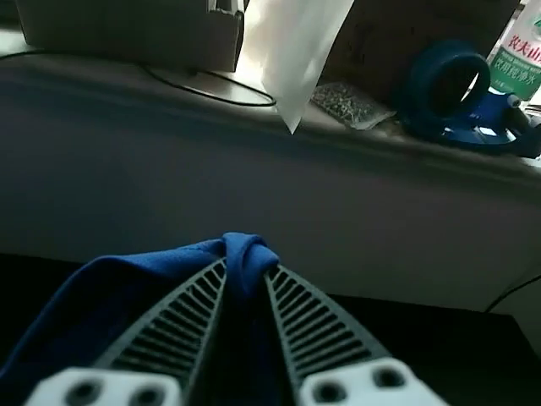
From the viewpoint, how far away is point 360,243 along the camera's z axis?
1.661ft

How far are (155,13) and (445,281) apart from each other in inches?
19.67

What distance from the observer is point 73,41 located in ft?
1.208

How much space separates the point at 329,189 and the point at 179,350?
0.377 m

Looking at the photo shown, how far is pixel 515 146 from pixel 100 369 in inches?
18.54

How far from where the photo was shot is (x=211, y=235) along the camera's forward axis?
1.624 feet

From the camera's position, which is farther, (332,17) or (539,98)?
(539,98)

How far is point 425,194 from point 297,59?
228 millimetres

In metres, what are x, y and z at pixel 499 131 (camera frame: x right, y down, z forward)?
(0.267, -0.076, 0.443)

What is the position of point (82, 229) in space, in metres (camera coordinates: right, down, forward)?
(-0.232, 0.041, 0.487)

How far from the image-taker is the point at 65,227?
48.5cm

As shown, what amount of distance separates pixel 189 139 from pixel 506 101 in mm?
369

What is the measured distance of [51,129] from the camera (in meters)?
0.400

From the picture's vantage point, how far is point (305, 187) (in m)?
0.449

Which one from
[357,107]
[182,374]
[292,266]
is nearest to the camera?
[182,374]

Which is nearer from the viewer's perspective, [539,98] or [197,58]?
[197,58]

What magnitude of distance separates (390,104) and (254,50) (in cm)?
16.6

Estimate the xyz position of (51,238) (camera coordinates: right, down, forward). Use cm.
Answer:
(-27.6, 5.3, 49.8)

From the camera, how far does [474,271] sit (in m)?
0.539

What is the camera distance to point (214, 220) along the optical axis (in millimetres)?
480

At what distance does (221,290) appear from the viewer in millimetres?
113

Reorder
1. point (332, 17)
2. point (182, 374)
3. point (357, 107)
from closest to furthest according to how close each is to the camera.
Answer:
1. point (182, 374)
2. point (332, 17)
3. point (357, 107)

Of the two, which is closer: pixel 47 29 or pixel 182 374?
pixel 182 374
